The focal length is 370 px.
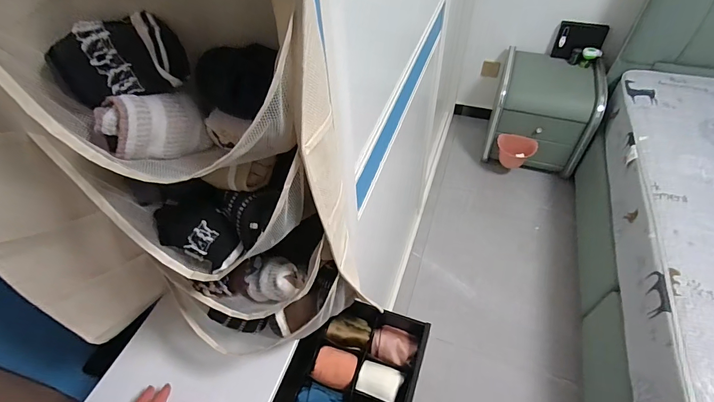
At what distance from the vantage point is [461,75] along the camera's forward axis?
2.104 meters

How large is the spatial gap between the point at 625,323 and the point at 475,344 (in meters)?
0.606

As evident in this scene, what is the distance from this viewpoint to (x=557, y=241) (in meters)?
1.789

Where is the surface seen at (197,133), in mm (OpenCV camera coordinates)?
(-134, -57, 315)

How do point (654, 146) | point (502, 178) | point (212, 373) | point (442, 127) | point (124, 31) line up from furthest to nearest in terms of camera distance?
point (442, 127) → point (502, 178) → point (654, 146) → point (212, 373) → point (124, 31)

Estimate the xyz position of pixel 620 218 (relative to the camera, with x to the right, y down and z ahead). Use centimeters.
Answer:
(90.9, 6.2, 125.8)

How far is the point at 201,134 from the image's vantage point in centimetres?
31.9

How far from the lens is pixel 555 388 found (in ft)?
4.152

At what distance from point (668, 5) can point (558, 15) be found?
416mm

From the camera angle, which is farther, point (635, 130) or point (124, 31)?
point (635, 130)

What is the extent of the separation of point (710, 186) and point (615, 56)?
2.557 feet

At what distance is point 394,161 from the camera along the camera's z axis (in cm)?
134.6

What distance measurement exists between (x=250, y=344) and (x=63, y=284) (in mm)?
227

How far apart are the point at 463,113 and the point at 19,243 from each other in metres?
2.152

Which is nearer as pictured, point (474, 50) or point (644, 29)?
point (644, 29)

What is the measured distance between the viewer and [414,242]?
1.667m

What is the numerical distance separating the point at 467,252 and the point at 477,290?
0.166 m

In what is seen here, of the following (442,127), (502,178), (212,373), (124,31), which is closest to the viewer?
(124,31)

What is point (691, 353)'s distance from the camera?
0.818m

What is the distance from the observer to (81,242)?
1.290ft

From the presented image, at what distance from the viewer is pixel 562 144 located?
1724 mm

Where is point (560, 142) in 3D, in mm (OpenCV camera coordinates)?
(961, -274, 1724)

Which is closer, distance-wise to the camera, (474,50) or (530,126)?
(530,126)
